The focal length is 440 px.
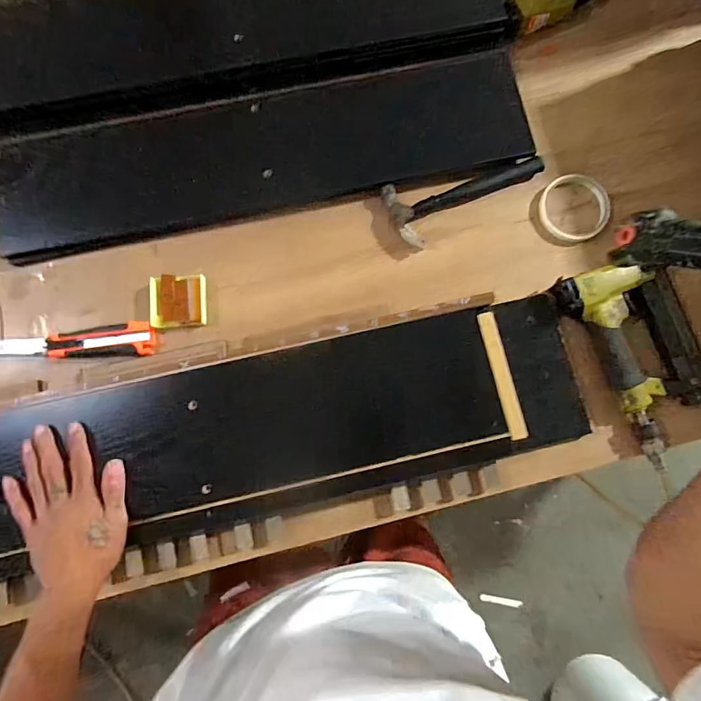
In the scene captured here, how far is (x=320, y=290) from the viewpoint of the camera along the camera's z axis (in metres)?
0.570

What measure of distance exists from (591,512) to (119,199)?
1.471 m

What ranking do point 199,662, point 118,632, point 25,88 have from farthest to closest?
point 118,632 → point 25,88 → point 199,662

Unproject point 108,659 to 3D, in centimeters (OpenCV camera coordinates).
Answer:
(-70.0, 89.4, 130.0)

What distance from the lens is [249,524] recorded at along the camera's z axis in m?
0.511

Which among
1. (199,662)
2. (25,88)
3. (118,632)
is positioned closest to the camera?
(199,662)

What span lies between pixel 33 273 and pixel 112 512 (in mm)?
323

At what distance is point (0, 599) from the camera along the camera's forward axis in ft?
1.675

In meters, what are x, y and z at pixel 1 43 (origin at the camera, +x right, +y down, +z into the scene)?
(-0.433, -0.381, 0.535)

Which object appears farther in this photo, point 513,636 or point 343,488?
point 513,636

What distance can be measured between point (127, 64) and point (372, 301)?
44.7 cm

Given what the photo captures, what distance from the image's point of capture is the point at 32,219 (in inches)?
22.37

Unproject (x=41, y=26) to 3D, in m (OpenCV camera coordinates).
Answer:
(-0.385, -0.405, 0.537)

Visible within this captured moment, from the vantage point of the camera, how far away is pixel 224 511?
50.0cm

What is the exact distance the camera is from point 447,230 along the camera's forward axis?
22.33 inches

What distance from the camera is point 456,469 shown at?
1.695 feet

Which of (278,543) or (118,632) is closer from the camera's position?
(278,543)

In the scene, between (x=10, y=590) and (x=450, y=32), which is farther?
(x=450, y=32)

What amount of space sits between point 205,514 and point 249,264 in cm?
30.3

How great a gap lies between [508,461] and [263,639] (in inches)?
13.09

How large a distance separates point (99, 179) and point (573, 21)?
2.226ft

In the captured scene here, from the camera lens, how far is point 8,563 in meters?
0.512

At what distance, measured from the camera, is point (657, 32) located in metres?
0.586
